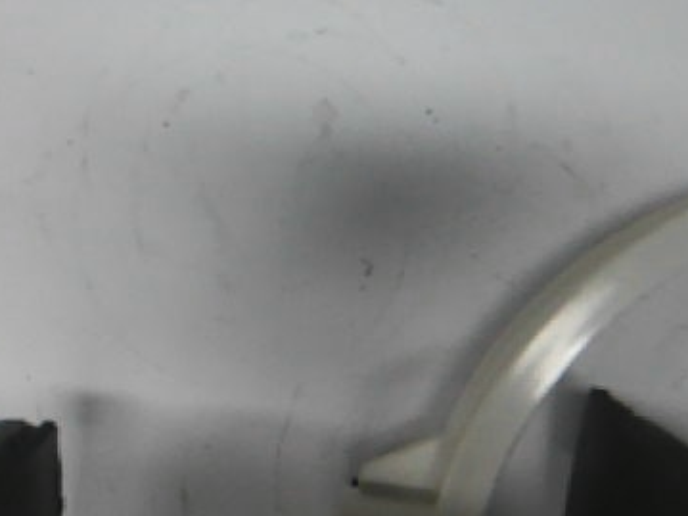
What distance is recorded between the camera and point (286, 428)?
0.450 feet

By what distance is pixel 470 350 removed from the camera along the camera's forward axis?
13.7 centimetres

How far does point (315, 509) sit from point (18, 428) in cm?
4.5

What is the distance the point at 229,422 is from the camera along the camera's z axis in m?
0.14

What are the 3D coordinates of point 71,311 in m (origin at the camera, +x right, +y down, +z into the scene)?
(-0.040, 0.008, 0.138)

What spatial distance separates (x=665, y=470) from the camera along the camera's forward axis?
0.347 ft

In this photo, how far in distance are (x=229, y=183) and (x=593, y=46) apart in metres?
0.06

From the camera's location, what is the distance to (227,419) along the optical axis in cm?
13.7

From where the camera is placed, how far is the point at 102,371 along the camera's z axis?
0.451ft

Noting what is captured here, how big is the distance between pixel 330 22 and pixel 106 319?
0.179 ft

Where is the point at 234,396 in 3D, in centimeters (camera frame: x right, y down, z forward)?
(-1.6, 2.0, 13.7)

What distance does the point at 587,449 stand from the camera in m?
0.13

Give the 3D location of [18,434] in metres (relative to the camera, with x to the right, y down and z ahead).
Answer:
(-0.040, 0.021, 0.113)

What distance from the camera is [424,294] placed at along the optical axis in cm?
13.7

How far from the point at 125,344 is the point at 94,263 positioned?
1.3cm

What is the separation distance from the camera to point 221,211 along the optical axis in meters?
0.14

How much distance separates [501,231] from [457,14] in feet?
0.10

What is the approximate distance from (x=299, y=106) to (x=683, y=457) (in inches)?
2.75
